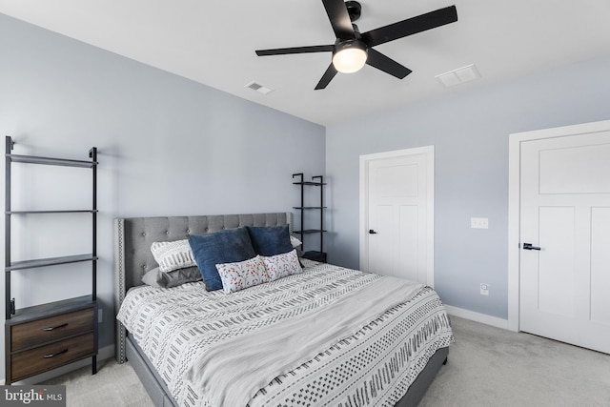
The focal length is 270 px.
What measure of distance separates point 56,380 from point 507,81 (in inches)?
195

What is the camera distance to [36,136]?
208 cm

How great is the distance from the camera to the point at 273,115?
12.3 ft

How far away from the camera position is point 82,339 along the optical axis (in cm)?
203

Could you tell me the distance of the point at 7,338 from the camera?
1737mm

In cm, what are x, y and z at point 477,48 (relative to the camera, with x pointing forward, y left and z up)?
(232, -147, 133)

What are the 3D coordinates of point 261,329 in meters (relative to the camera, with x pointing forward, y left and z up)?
(1.52, 0.24, -0.70)

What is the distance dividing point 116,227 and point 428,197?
11.3ft

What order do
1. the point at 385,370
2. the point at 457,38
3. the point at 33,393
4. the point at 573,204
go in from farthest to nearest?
the point at 573,204 > the point at 457,38 > the point at 33,393 > the point at 385,370

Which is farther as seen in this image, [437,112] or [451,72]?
[437,112]

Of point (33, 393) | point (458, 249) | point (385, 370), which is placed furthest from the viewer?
point (458, 249)

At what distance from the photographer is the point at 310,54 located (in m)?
2.40

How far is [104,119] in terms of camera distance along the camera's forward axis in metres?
2.38

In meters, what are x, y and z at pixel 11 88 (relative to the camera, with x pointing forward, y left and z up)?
(1.99, 2.15, 0.85)

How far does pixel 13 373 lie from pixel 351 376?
7.17 ft

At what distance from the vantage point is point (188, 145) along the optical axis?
9.49 ft

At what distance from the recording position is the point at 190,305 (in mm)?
1883

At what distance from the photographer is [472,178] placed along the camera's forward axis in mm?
3166

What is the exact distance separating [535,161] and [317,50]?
8.30 feet

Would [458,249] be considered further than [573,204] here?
Yes

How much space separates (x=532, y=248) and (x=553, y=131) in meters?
1.18

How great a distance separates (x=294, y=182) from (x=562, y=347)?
3.43m

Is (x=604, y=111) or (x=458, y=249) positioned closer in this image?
(x=604, y=111)
